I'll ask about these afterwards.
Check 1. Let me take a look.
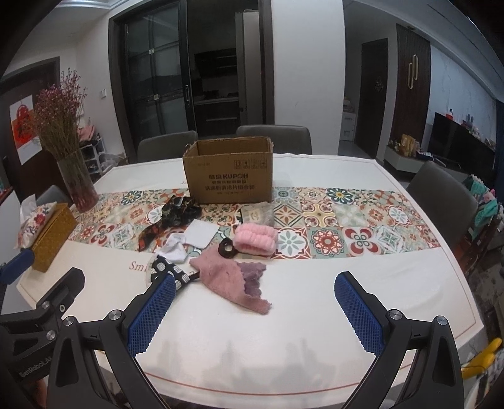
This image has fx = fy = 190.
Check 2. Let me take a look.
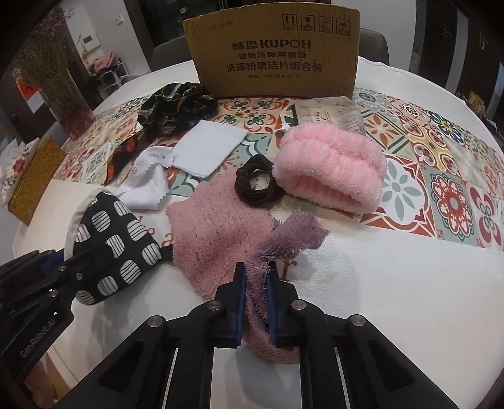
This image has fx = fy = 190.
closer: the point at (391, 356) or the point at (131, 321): the point at (391, 356)
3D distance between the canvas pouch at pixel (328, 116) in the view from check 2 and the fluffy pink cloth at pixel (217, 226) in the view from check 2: 0.178 m
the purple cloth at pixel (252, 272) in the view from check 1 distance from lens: 0.351 m
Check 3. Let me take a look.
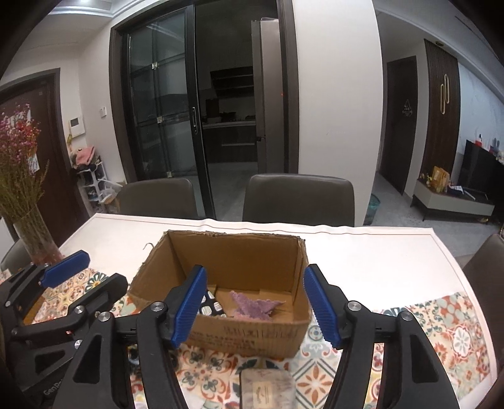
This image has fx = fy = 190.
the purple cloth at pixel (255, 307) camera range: 0.293 m
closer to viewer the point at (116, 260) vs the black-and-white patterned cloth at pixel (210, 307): the black-and-white patterned cloth at pixel (210, 307)
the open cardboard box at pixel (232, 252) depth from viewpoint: 0.321 m
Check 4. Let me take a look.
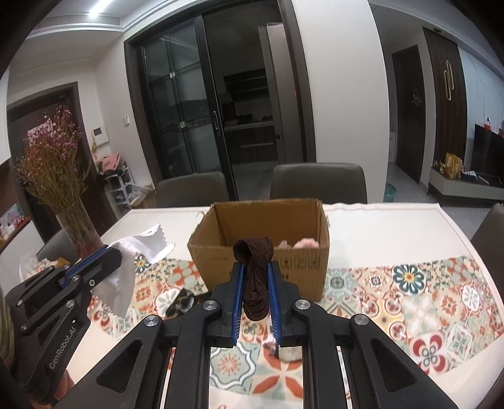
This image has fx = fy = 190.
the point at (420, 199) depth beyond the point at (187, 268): 1.305 m
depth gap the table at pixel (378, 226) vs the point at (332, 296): 0.150 m
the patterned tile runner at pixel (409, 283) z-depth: 0.310 m
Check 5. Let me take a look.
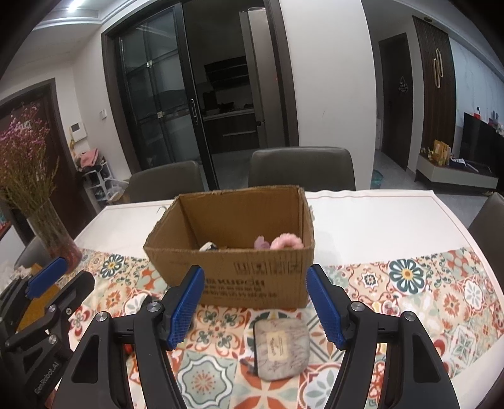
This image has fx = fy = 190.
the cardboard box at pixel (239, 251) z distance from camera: 0.214 m
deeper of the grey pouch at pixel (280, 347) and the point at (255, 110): the point at (255, 110)
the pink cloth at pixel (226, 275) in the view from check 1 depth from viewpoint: 0.355 m
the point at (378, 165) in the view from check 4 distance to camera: 1.245 m
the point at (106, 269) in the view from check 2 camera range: 0.116 m
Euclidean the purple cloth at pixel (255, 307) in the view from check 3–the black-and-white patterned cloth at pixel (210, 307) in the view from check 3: 0.080 m
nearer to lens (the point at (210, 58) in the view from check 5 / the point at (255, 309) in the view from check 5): the point at (255, 309) in the view from check 5
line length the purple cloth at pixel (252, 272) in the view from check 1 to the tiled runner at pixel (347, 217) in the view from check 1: 0.307 m
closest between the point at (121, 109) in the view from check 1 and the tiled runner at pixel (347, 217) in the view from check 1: the tiled runner at pixel (347, 217) in the view from check 1
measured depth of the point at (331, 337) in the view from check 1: 0.258 m
